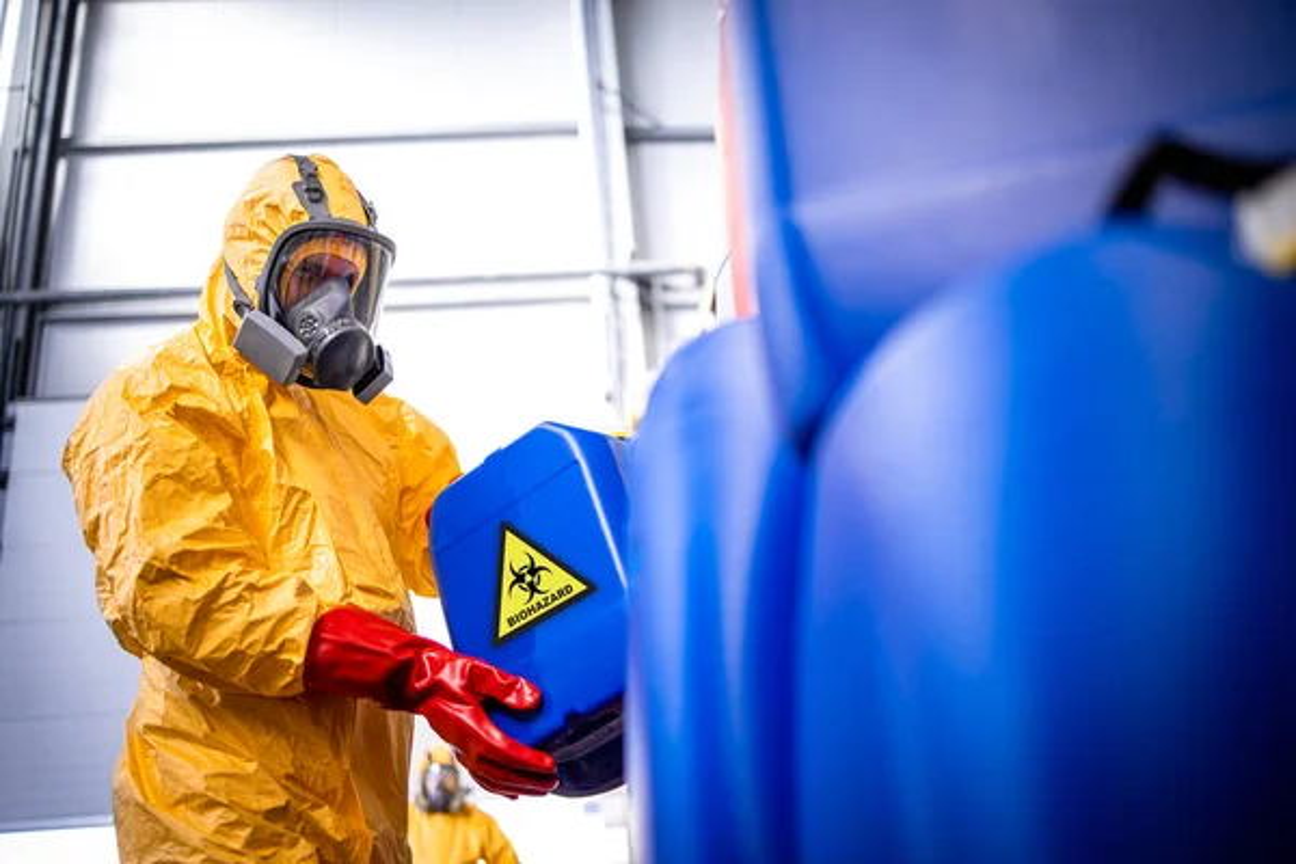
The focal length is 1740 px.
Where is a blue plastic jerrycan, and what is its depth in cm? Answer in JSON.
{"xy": [547, 588], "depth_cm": 190.1}
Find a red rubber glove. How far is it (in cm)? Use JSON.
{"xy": [430, 694], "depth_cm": 203.5}
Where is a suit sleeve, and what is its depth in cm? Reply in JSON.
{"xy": [199, 547], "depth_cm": 205.8}
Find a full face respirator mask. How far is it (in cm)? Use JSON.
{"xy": [318, 301], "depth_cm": 231.7}
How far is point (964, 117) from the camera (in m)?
1.275
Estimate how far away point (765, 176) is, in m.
1.310
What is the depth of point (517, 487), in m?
1.976
